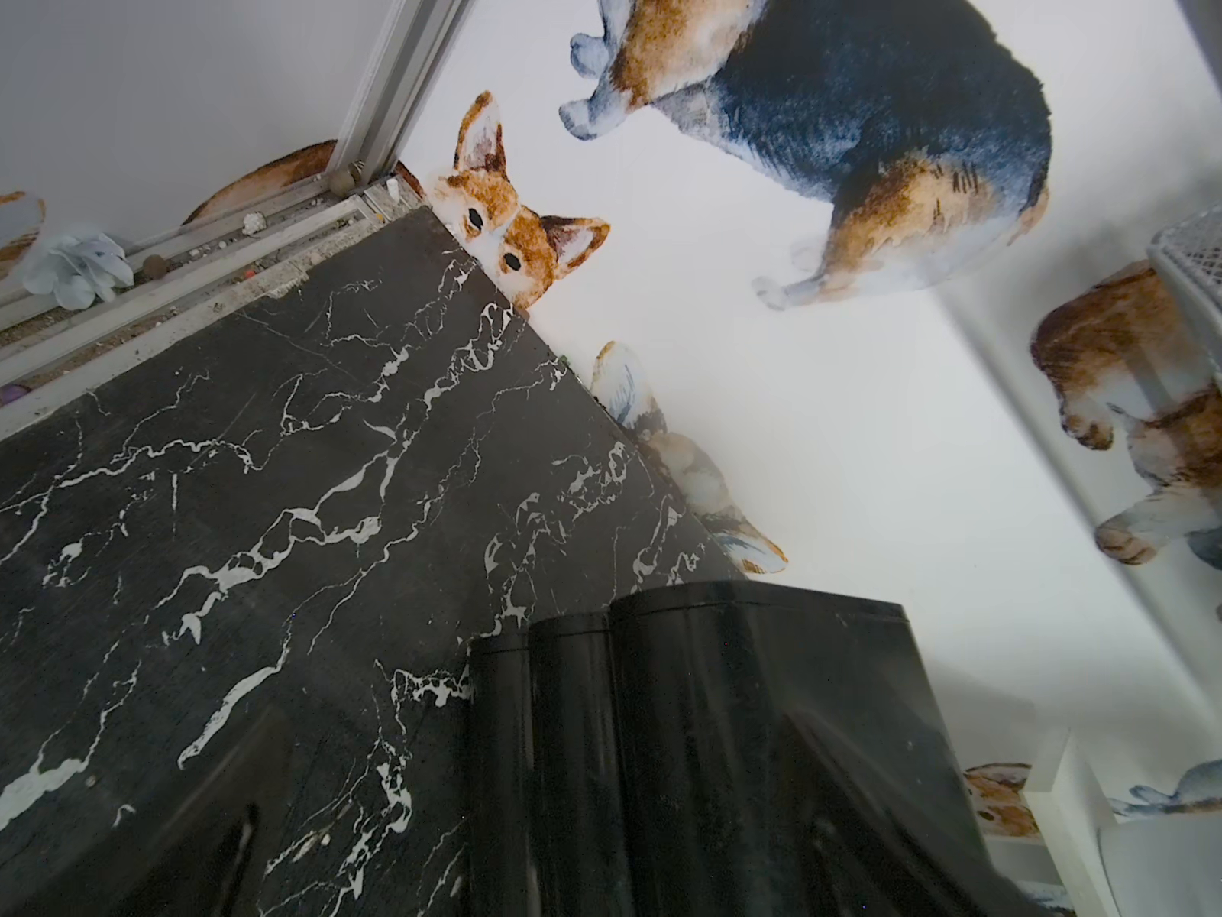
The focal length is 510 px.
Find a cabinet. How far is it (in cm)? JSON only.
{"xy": [688, 713], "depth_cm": 17.9}
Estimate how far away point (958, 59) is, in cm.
27.9
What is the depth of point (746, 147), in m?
0.343
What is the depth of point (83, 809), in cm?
19.4
